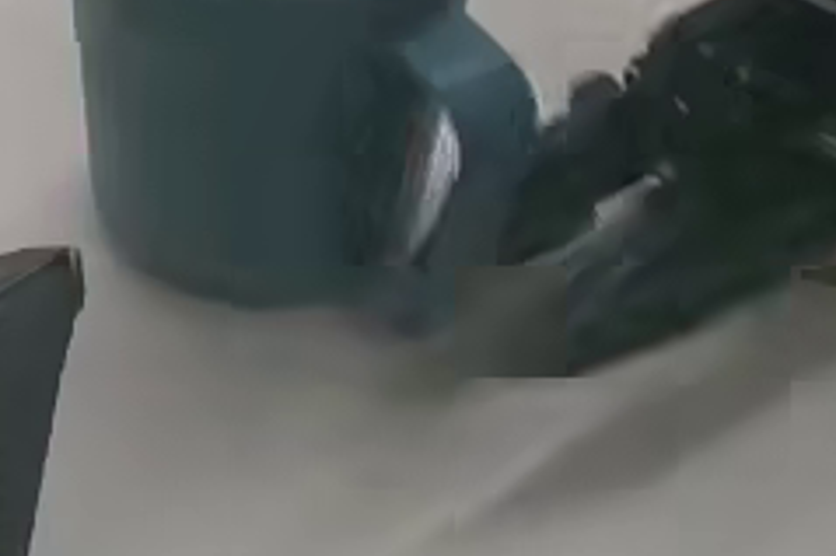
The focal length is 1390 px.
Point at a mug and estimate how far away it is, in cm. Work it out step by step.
Position in the image: (264, 68)
Edges: (81, 55), (467, 14)
Size in pixels = sqrt((467 - 81)^2 + (55 - 14)^2) = 388 px
Actual size: about 7.7 cm
Distance = focal length * actual size / size in pixels = 1390 * 7.7 / 388 = 27.6 cm
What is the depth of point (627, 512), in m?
0.28
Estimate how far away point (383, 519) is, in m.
0.28
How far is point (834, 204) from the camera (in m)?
0.29
